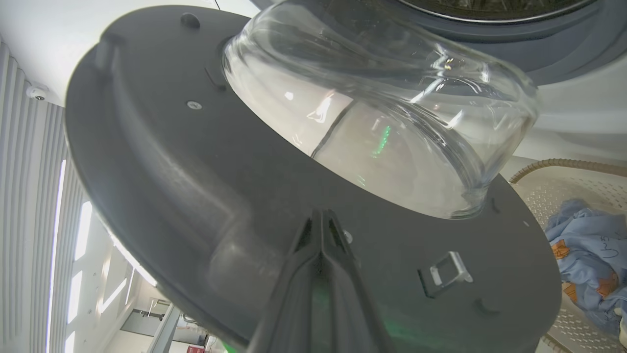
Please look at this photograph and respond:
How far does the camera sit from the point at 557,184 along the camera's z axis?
0.392 m

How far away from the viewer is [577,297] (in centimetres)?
31.8

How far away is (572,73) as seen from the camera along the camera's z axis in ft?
0.707

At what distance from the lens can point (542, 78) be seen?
235 mm

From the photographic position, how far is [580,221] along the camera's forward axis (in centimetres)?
32.1

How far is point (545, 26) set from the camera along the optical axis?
22.8 centimetres

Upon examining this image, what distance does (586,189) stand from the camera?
1.269ft
